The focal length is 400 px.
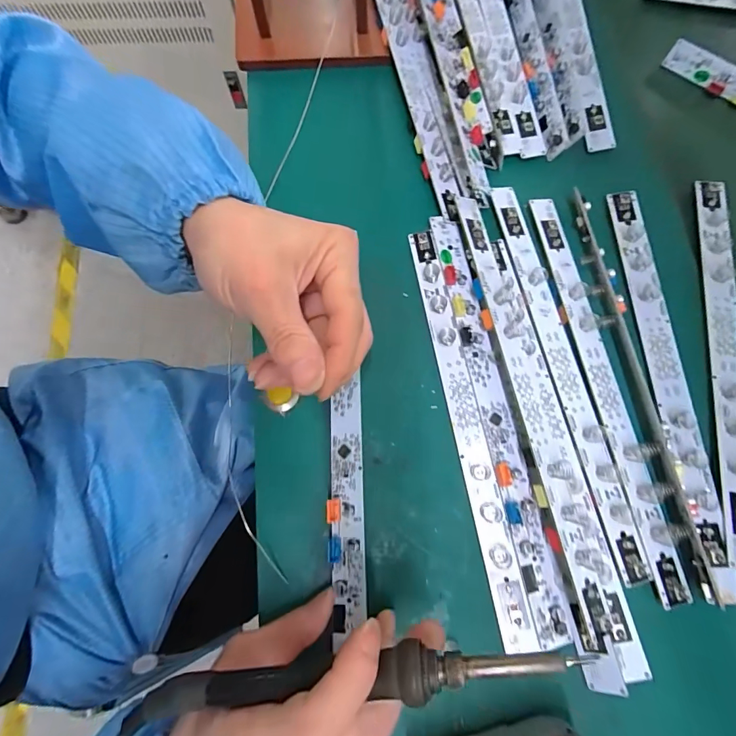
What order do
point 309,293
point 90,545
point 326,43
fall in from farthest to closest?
point 326,43 > point 90,545 > point 309,293

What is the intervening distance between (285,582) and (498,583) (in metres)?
0.130

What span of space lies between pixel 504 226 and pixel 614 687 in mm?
302

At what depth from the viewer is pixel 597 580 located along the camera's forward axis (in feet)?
0.757

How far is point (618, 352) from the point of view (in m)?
0.278

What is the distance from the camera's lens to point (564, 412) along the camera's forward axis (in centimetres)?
26.6

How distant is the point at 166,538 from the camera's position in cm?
34.9

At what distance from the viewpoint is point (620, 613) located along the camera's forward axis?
0.235 m

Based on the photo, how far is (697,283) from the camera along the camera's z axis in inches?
11.73

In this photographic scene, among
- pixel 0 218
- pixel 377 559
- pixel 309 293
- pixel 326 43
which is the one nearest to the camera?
pixel 309 293

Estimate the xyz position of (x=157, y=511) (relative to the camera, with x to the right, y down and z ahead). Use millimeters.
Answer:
(-175, 119, 343)

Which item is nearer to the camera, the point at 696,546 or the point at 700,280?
the point at 696,546

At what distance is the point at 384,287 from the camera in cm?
30.5

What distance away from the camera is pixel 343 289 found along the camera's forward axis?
0.626ft

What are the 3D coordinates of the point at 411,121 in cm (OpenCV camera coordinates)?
(3.7, -20.6, 32.1)

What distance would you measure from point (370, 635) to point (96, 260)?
4.200 feet

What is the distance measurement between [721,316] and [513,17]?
338mm

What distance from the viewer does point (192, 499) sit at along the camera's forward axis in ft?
1.153

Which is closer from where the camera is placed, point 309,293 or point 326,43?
point 309,293

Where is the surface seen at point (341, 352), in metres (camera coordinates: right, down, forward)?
(-0.012, -0.008, 0.190)

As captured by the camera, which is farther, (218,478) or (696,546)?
(218,478)

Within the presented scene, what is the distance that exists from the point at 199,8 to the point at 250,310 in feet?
2.538

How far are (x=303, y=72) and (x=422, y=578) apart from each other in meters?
0.420
